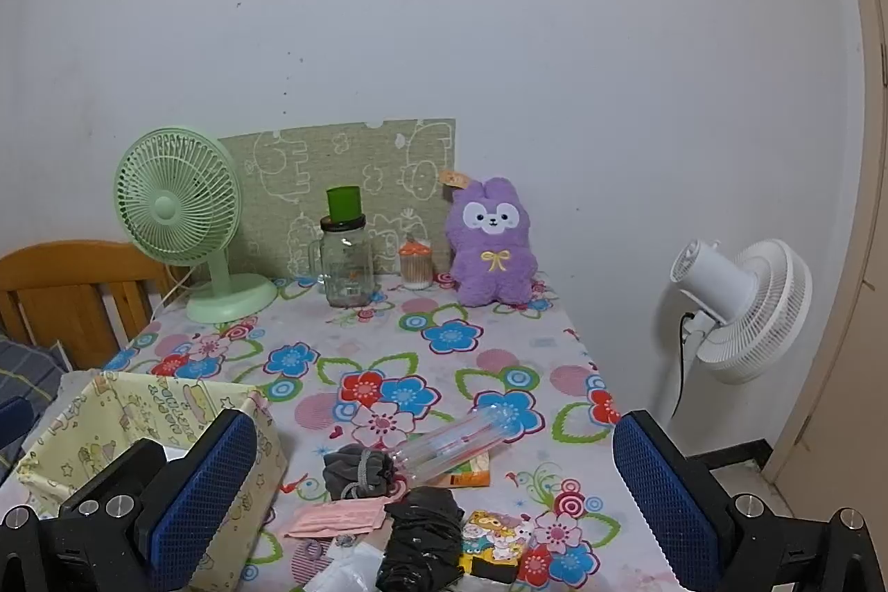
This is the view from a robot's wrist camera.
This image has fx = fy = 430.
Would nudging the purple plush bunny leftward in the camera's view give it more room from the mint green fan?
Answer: No
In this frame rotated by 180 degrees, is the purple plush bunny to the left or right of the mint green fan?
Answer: Left
